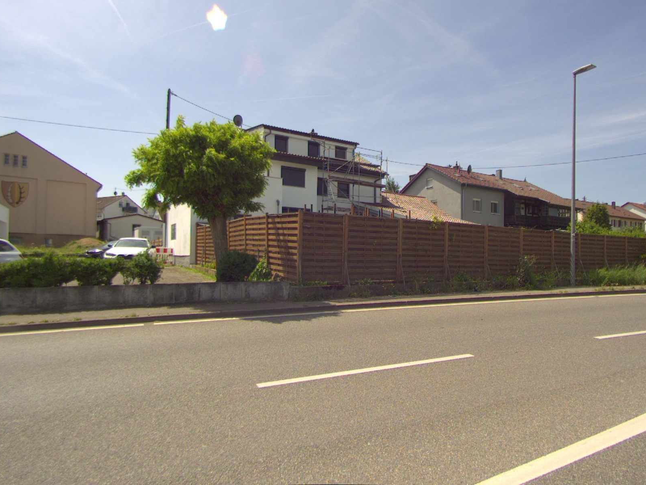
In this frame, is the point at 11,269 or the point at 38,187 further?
the point at 38,187

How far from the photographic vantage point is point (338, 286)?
34.3 feet

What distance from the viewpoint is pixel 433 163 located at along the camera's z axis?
41.7 metres

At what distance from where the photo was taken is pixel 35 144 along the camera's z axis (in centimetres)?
4566

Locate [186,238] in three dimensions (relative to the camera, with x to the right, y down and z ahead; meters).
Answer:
(-6.85, -0.20, 20.15)

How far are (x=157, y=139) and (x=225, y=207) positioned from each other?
2166mm

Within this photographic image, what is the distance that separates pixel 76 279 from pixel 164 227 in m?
18.1

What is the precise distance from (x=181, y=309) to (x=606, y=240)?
59.2 ft

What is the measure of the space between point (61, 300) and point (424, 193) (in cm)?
3825

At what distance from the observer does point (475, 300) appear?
1041 centimetres

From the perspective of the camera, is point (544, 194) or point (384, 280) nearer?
point (384, 280)

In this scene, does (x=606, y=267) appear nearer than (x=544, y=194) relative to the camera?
Yes

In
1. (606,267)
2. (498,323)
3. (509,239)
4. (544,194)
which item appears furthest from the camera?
(544,194)

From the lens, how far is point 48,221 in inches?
1824

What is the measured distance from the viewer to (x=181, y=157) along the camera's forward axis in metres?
8.97

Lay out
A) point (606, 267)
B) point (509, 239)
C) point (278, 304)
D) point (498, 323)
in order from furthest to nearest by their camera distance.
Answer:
1. point (606, 267)
2. point (509, 239)
3. point (278, 304)
4. point (498, 323)

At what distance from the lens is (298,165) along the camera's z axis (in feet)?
84.7

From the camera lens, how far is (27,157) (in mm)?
45217

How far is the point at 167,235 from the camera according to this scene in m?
24.8

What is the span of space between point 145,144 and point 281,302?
16.0 feet

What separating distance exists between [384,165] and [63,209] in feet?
128

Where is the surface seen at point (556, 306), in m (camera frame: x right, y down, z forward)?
(5.87, 1.54, 9.81)

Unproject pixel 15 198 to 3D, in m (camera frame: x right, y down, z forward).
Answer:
(-33.76, -4.62, 44.65)
